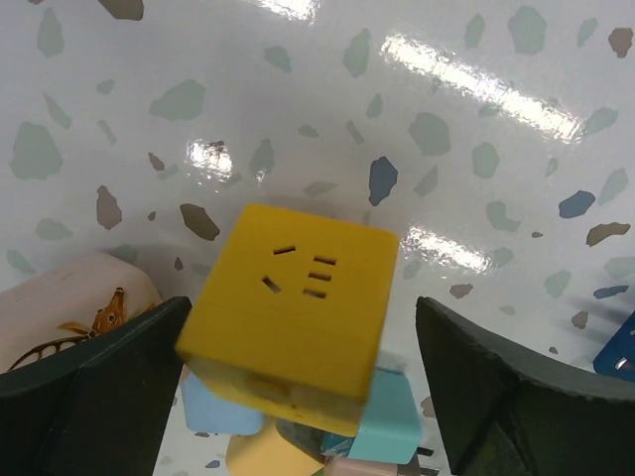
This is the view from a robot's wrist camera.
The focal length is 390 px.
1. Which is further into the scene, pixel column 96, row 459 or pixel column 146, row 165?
Looks like pixel column 146, row 165.
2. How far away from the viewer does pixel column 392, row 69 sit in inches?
5.9 inches, roughly.
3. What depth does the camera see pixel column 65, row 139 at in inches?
6.5 inches.
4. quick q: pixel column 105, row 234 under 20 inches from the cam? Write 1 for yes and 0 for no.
1
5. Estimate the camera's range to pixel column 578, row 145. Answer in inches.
I'd estimate 6.4 inches.
